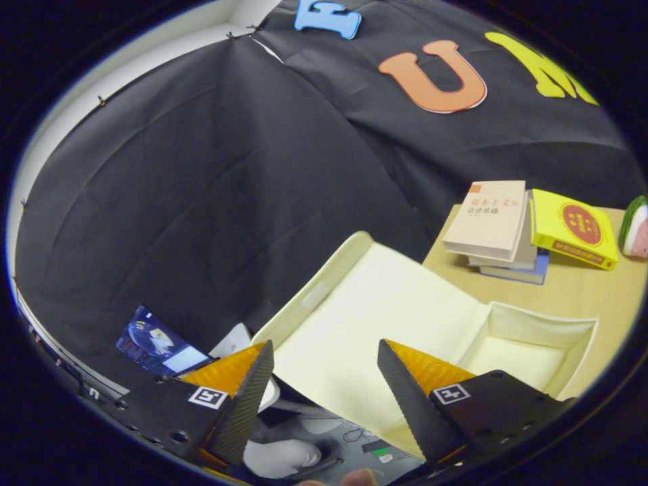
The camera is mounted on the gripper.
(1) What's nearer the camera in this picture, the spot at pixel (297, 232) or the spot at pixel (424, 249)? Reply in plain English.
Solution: the spot at pixel (297, 232)
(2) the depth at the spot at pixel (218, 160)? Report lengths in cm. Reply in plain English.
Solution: 64 centimeters or so.
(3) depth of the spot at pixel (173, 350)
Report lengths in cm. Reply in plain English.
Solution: About 49 centimeters from the camera.
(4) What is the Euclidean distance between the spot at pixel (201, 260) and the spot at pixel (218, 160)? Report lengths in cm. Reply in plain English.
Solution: Close to 41 centimeters.
